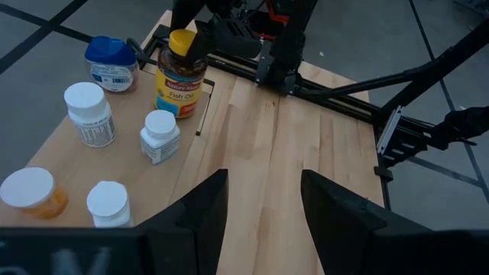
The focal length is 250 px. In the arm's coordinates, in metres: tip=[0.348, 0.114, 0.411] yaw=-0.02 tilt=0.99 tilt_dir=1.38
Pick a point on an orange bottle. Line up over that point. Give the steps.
Orange bottle: at (30, 193)
Spot straight below the gripper: below the image
Error right in the image ≈ -0.194 m
Error up in the image ≈ 0.055 m
Image right, in the arm's axes = (cos(yaw), sin(yaw)) = (cos(-0.02), sin(-0.02)) = (1.000, -0.020)
Image up, in the arm's axes = (-sin(yaw), cos(yaw)) = (0.020, 1.000)
Move = error right × image right + error up × image up = -0.194 × (1.000, -0.020) + 0.055 × (0.020, 1.000) = (-0.193, 0.059) m
New position = tip + move = (0.348, 0.114) + (-0.193, 0.059) = (0.155, 0.173) m
Length of the move = √((-0.193)² + 0.059²) = 0.202 m
Lined up before moving (within 0.02 m)? 0.202 ≥ 0.02, so no
